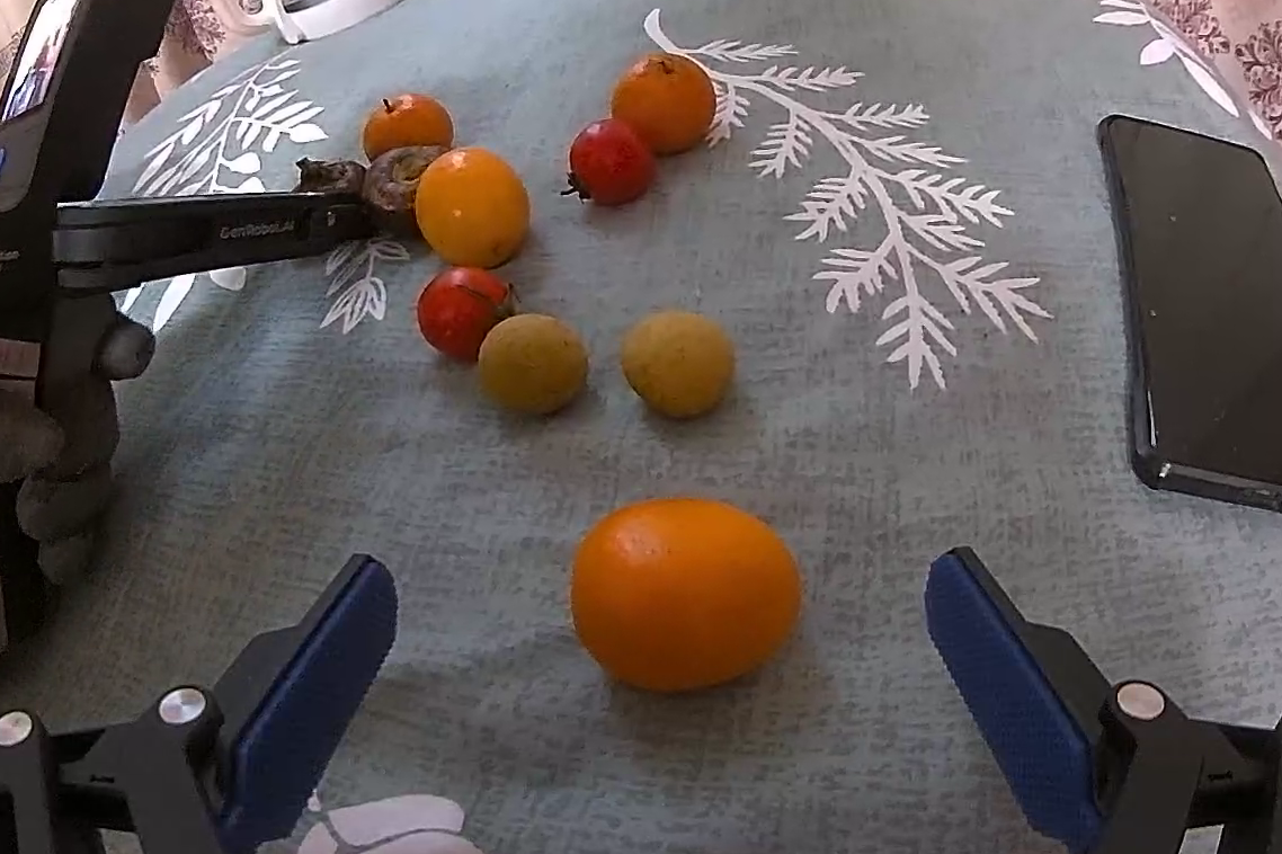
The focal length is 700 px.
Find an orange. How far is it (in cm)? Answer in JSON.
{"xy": [685, 596], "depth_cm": 11.0}
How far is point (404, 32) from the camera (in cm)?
42.3
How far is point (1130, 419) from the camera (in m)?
0.14
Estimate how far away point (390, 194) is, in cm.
23.6
